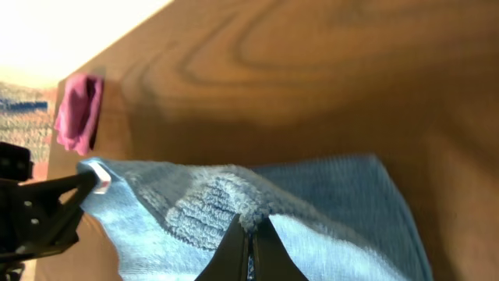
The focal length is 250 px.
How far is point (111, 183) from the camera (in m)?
0.255
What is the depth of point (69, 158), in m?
0.605
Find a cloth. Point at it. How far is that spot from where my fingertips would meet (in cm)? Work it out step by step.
Where the fingertips would meet: pixel (246, 232), depth ≈ 9.5 cm
Cloth: pixel (76, 119), depth ≈ 47.4 cm
Forward = object depth − fingertip depth = 47.4 − 9.5 = 37.9 cm
Right of the fingertips ≈ -32.2 cm
Down from the fingertips ≈ -7.2 cm
Distance = √(forward² + right² + down²) = √(37.9² + (-32.2)² + (-7.2)²) = 50.3 cm
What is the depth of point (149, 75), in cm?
35.3
